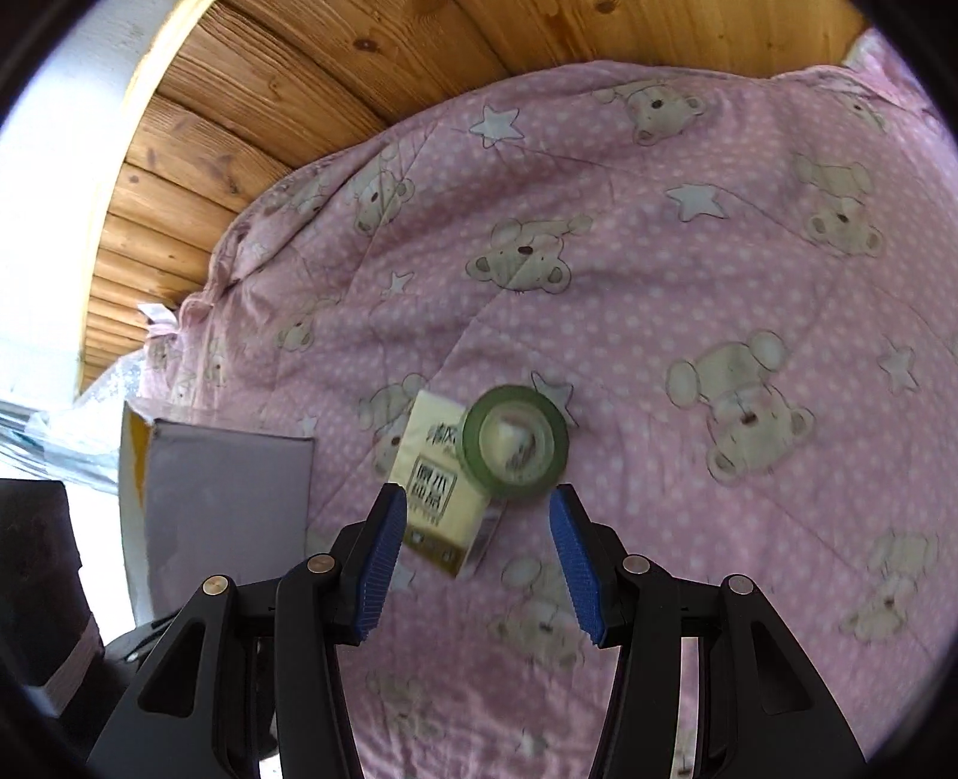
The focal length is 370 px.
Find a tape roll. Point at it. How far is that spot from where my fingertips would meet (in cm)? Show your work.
Where the fingertips would meet: at (477, 499), depth: about 12.9 cm
Tape roll: at (514, 436), depth: about 15.3 cm
Ahead = object depth - fingertip depth = 15.3 - 12.9 = 2.4 cm
Right of the fingertips: about 1.5 cm
Down from the fingertips: about -2.0 cm
Distance = sqrt(ahead^2 + right^2 + down^2) = sqrt(2.4^2 + 1.5^2 + (-2.0)^2) = 3.5 cm
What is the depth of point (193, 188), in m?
0.220
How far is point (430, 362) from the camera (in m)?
0.199
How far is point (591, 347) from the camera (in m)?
0.156
